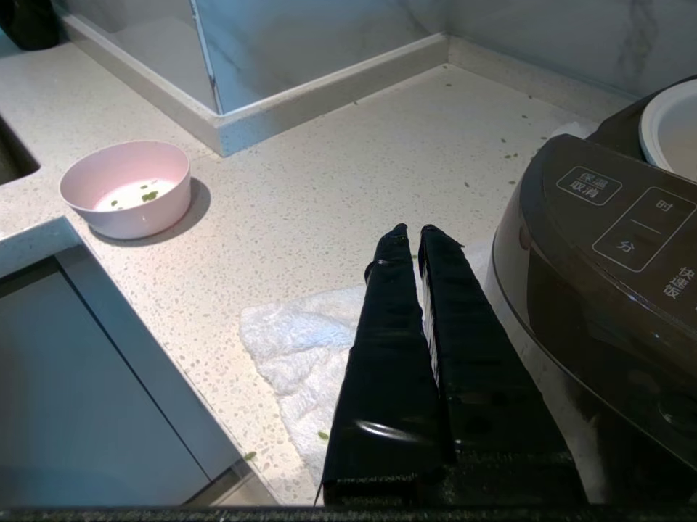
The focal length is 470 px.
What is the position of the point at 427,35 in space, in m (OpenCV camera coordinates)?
(0.113, -0.323, 0.660)

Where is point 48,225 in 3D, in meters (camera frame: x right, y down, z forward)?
(-0.301, -0.035, 0.489)

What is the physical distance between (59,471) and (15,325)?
0.939ft

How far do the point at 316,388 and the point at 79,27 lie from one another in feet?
2.272

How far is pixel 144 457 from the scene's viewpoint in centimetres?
79.4

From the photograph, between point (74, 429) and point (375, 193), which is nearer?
point (375, 193)

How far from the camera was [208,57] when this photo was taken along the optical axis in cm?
48.6

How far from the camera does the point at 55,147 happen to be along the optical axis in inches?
22.44

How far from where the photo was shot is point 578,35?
1.734 feet

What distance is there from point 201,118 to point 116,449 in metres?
0.535

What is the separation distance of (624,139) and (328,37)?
16.83 inches

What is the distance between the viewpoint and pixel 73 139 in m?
0.580

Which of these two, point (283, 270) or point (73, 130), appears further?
point (73, 130)

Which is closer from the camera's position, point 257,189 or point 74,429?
point 257,189

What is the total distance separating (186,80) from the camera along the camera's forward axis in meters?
0.543

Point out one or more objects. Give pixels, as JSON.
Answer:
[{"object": "dark-brown rice cooker", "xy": [681, 290]}]

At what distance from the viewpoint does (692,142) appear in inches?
11.15

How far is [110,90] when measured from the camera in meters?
0.657
